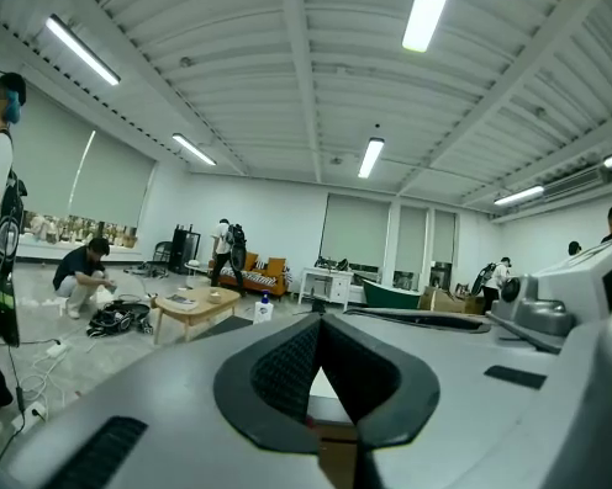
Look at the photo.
Relative to the camera, is the spot at pixel (407, 157) nearer than the spot at pixel (399, 181)? Yes or no? yes
Report the depth value at the spot at pixel (289, 251). ~14.0 feet
Work out which of the spot at pixel (220, 302) and the spot at pixel (384, 246) is closer to the camera. the spot at pixel (220, 302)
From the spot at pixel (399, 181), how far is the spot at pixel (407, 157)? ~3.5 feet
From the camera, how far is the spot at pixel (465, 195)? ~11.3 feet
Work out how far the spot at pixel (193, 296) is from the camera's viewpoint. ~5.6 feet
Estimate, in the real 3D scene, the distance from the spot at pixel (220, 302) to the spot at pixel (465, 195). ~17.0 feet
